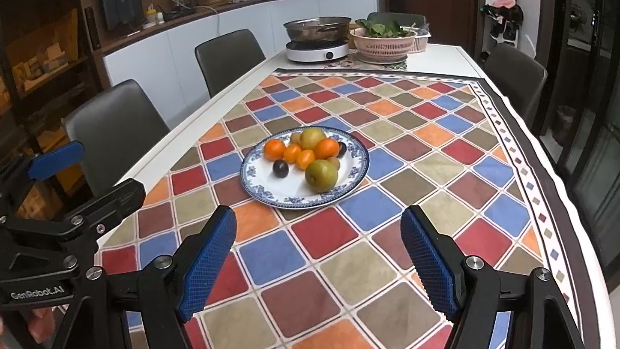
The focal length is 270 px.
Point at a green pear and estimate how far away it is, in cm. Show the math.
Position in the image: (322, 175)
Endpoints: (305, 176), (338, 176)
Size in pixels = 338 - 305 = 33 px
Real size ≈ 4.8 cm
Distance from the camera = focal length * real size / size in pixels = 270 * 4.8 / 33 = 39.3 cm
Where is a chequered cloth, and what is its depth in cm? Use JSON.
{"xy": [422, 175], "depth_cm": 40.6}
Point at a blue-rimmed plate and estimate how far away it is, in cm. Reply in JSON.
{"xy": [255, 188], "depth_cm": 39.9}
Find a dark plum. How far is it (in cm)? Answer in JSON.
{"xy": [280, 167], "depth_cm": 42.3}
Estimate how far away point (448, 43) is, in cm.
222.6
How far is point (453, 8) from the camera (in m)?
2.04
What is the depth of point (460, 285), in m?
0.07
